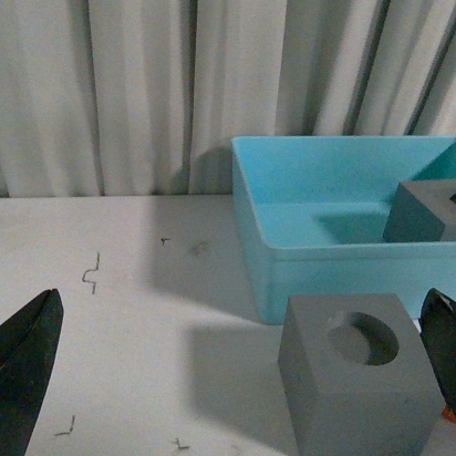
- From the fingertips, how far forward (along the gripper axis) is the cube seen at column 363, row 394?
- 10.1 centimetres.
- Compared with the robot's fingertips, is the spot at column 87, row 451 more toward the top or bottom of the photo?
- Bottom.
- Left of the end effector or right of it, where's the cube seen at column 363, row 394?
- Right.
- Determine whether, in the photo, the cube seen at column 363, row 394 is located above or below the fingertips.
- Below.
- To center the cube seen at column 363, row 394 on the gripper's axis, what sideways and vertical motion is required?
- 9.9 centimetres to the right; 17.4 centimetres down.
